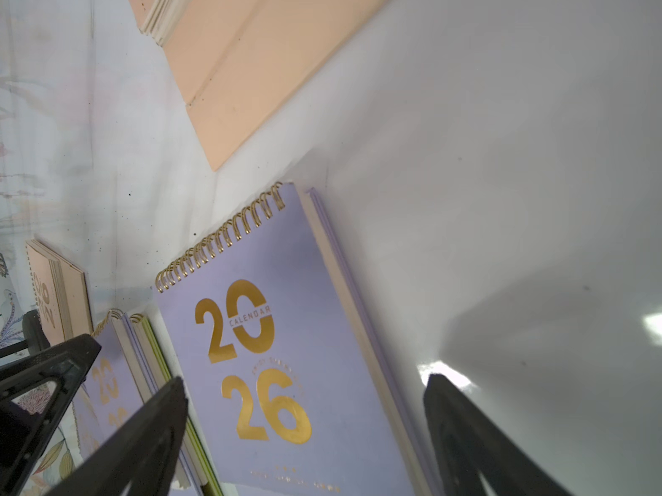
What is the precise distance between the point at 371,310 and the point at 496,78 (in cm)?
8.6

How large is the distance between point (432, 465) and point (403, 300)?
0.07 metres

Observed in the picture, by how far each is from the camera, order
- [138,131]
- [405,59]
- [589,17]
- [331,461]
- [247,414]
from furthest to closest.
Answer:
1. [138,131]
2. [247,414]
3. [331,461]
4. [405,59]
5. [589,17]

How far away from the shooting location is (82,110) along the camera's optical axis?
23.2 cm

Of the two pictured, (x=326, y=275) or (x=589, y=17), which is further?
(x=326, y=275)

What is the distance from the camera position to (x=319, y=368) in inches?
4.94

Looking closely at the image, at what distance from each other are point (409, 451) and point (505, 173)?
0.10 metres

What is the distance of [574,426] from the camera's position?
0.318 feet

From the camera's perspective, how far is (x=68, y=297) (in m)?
0.35

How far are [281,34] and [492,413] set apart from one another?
0.519 feet

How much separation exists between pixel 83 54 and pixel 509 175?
31.8cm

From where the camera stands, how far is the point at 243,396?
16.0 centimetres

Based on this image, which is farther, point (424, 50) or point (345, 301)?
point (345, 301)

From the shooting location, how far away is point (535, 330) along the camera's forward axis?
0.316 ft

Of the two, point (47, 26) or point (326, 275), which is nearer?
point (326, 275)

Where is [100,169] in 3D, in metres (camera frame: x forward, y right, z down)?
(0.234, -0.208, -0.067)

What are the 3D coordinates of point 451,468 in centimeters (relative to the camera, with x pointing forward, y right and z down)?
(9.0, 3.5, 6.1)

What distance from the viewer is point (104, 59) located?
19.7 centimetres

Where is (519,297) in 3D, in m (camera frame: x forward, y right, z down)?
(0.096, 0.059, 0.014)

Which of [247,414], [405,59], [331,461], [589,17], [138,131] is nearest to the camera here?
[589,17]

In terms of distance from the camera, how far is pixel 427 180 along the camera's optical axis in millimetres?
101

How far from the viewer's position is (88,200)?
0.856 ft

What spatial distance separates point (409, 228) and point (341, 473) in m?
0.11
